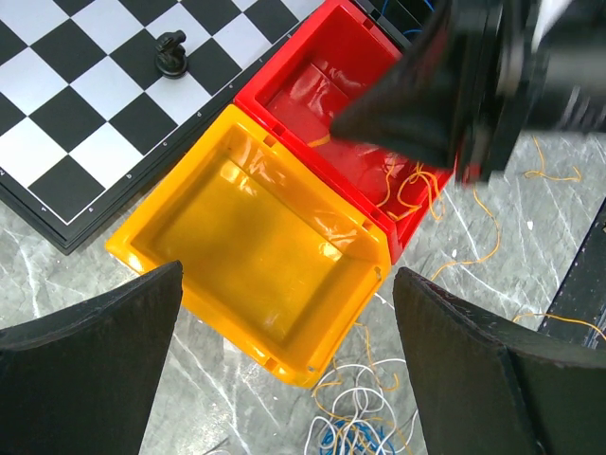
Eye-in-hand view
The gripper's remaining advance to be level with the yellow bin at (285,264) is four inches.
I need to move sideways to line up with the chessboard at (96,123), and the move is six inches left.
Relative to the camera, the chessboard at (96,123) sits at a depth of eleven inches.
